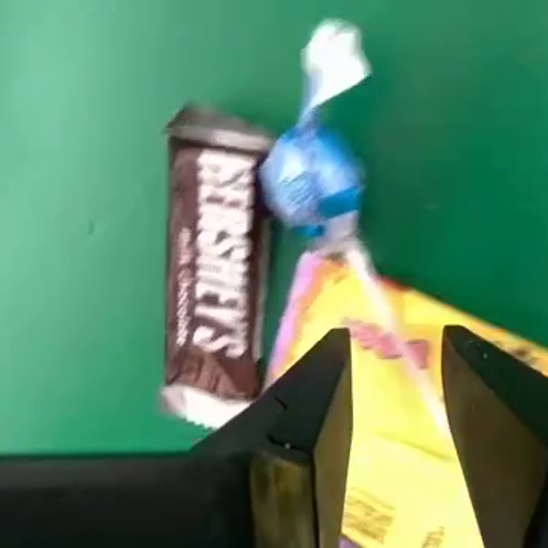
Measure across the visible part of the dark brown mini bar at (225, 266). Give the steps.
True size: about 2.6 cm
Endpoints: (168, 265), (266, 267)
Size in pixels = sqrt((266 - 168)^2 + (267 - 265)^2) = 98 px
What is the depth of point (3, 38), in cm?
13.5
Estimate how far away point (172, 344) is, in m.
0.137
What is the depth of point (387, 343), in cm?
12.0
